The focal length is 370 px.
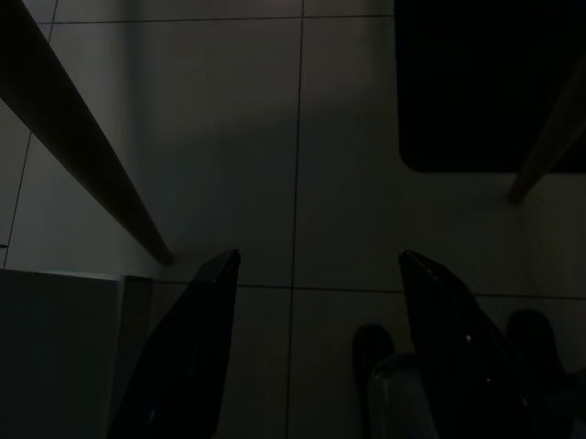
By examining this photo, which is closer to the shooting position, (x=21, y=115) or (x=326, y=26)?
(x=21, y=115)

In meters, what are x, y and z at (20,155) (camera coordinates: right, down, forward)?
(-0.638, -0.155, 0.847)

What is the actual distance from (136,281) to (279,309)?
0.905ft

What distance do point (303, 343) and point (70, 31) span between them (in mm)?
927

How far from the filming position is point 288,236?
29.40 inches

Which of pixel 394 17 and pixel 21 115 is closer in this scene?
pixel 21 115

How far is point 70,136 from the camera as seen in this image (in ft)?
1.125

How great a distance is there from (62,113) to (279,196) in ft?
1.589

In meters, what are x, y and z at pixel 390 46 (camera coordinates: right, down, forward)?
(0.222, -0.401, 0.835)

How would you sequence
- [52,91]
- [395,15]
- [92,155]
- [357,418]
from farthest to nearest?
1. [395,15]
2. [357,418]
3. [92,155]
4. [52,91]

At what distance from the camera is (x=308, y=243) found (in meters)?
0.740

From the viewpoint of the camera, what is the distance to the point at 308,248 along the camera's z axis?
738 mm

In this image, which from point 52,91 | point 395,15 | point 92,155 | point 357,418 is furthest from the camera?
point 395,15

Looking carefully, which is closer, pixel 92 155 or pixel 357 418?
pixel 92 155

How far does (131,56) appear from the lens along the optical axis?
2.877 ft

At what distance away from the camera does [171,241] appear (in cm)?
76.2

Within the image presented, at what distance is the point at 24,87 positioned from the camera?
0.277m

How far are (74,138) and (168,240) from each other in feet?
1.428

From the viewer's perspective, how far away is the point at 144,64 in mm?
871

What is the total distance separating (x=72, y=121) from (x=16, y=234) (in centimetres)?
63.2

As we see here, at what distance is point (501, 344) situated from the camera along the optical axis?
0.241 feet

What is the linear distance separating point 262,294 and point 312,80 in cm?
48.6

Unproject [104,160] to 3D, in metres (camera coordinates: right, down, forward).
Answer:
(-0.210, -0.068, 0.405)
